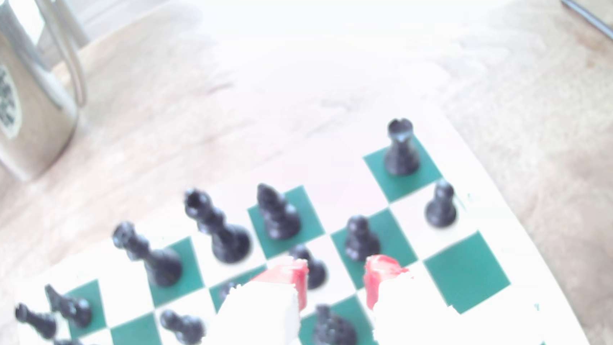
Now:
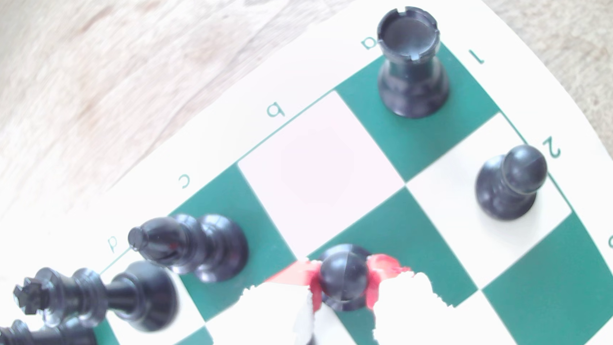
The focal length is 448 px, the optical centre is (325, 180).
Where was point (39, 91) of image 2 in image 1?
[167, 120]
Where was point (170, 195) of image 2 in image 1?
hidden
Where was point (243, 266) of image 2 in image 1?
[296, 233]
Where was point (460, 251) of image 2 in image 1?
[411, 240]
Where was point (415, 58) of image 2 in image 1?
[400, 139]
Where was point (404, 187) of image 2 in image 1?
[388, 207]
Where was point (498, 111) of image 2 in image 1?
[441, 177]
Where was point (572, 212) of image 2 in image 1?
[477, 231]
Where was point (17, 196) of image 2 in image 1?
[135, 179]
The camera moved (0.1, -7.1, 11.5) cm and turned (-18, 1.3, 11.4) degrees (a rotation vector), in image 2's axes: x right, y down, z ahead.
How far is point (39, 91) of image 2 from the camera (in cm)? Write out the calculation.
Same point in image 1: (167, 120)
Lens distortion: too large to triangulate
Depth by eye ≈ 17.5 cm
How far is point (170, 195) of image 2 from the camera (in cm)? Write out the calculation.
Same point in image 1: hidden, so can't triangulate
Depth by eye ≈ 14.3 cm
